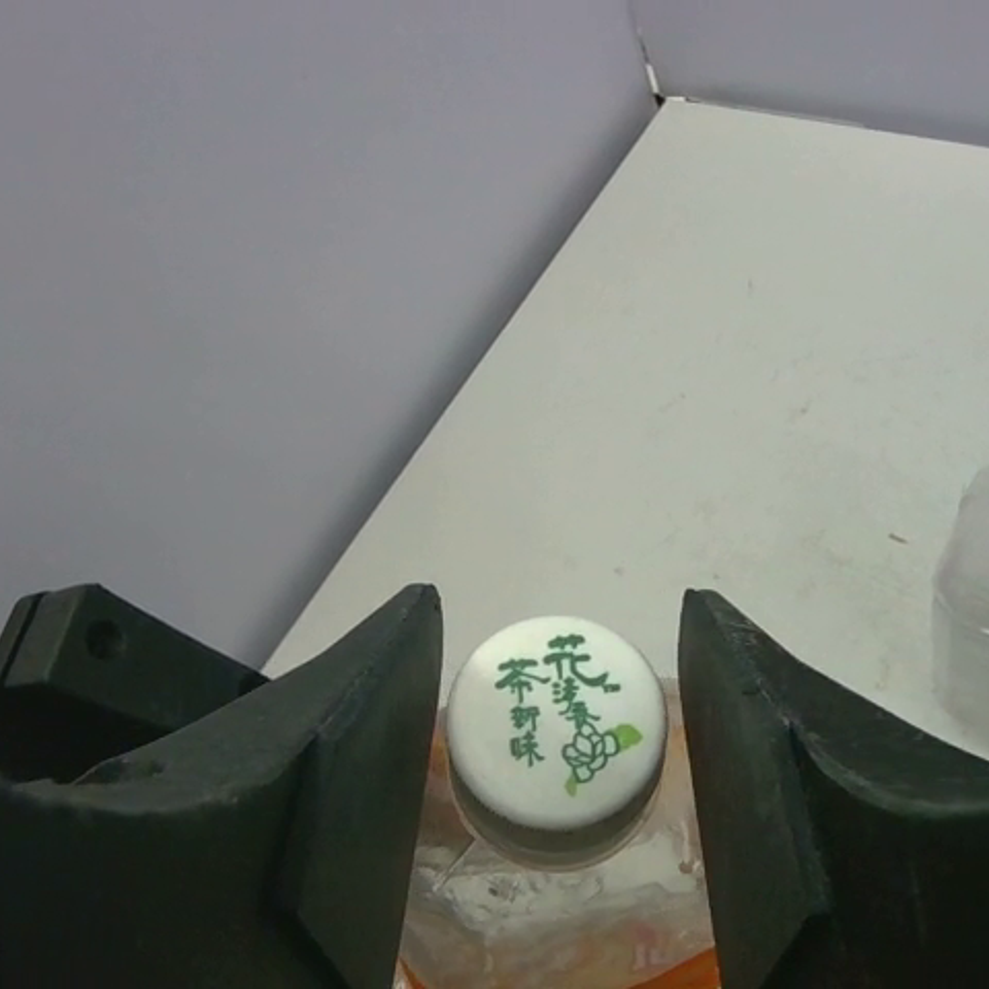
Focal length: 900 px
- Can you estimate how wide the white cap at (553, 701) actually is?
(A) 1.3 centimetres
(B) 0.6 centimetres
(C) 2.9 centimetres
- C
